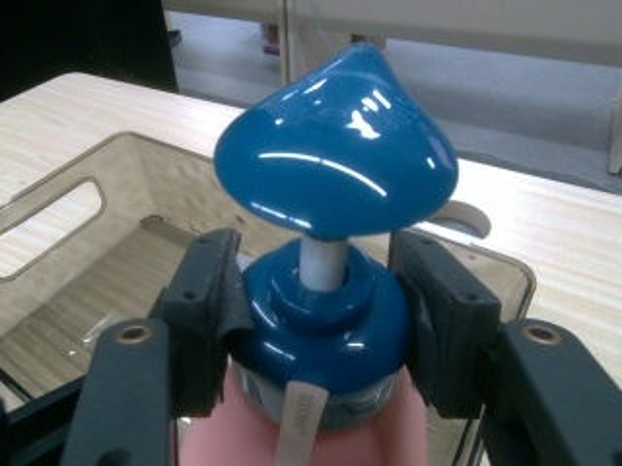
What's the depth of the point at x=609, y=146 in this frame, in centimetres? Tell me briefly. The depth of the point at x=609, y=146 is 154.0 centimetres.
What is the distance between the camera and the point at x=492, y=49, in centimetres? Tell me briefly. The point at x=492, y=49 appears at a camera distance of 137.8 centimetres.
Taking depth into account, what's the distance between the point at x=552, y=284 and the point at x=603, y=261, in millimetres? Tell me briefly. Straight-line distance, the point at x=552, y=284 to the point at x=603, y=261: 44 millimetres.
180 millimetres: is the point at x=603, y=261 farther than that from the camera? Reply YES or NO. YES.
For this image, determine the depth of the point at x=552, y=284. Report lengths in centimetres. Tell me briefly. In this image, the depth of the point at x=552, y=284 is roughly 28.0 centimetres.
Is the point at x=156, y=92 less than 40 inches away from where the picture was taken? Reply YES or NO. YES.
